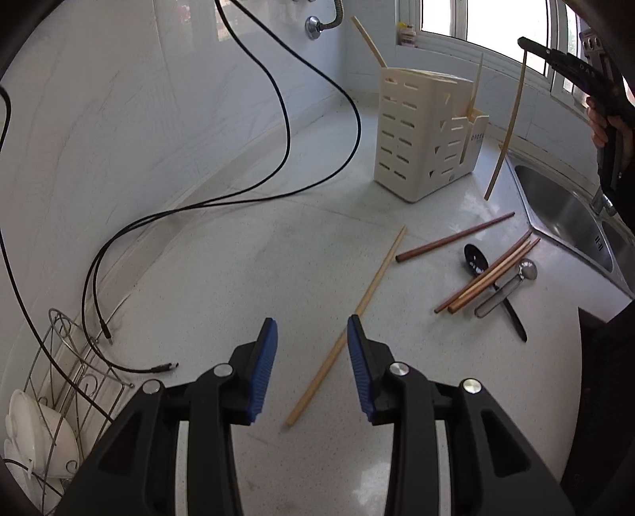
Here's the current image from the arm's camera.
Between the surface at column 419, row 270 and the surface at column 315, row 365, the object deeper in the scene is the surface at column 419, row 270.
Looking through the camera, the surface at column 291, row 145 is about 43 centimetres away.
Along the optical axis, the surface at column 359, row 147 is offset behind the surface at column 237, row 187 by 6 centimetres.
